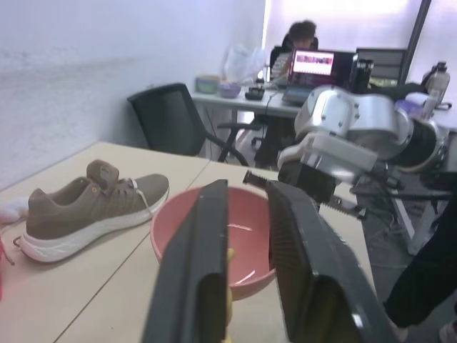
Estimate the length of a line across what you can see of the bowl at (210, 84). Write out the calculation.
Actual size ≈ 11.9 cm
Endpoints: (196, 84), (218, 84)
Size in the image = 218 − 196 = 22 px
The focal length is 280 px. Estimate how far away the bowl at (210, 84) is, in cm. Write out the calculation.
Depth = focal length × actual size ÷ size in the image = 280 × 11.9 ÷ 22 = 151.5 cm
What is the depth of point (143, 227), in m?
0.516
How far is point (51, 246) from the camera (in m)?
0.424
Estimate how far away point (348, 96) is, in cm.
29.9
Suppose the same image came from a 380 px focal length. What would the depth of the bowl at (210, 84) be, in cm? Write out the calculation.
Depth = focal length × actual size ÷ size in the image = 380 × 11.9 ÷ 22 = 205.5 cm
